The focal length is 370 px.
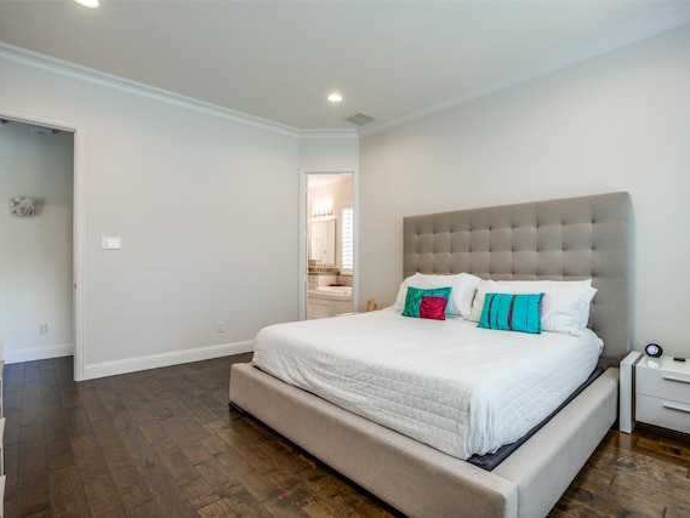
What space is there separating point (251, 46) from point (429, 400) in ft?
9.32

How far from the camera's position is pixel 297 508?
1656mm

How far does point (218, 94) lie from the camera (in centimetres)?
377

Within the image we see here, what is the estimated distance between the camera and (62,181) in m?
4.31

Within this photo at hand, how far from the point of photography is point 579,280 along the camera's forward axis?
9.23 feet

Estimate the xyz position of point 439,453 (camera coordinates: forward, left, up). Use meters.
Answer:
(1.51, -0.39, -0.79)

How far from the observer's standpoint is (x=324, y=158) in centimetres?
486

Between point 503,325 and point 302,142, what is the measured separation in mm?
3439

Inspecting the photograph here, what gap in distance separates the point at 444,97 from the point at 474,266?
5.73ft

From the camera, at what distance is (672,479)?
1863 millimetres

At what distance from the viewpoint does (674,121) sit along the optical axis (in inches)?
99.7

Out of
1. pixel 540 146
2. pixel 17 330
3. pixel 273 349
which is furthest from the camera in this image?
pixel 17 330

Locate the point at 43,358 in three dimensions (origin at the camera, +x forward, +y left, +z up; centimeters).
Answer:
(412, 335, -110)

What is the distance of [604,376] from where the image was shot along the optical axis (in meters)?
2.46

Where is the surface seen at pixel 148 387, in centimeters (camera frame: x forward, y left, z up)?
(318, 168, -110)

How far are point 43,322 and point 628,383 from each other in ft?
18.0

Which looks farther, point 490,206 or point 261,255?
point 261,255

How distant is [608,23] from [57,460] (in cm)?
445

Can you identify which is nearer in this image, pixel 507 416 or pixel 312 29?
pixel 507 416

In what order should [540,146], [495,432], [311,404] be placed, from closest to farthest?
[495,432], [311,404], [540,146]

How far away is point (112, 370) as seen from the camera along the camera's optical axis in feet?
11.5

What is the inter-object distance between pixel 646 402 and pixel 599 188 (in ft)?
5.02

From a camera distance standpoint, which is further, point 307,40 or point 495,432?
point 307,40
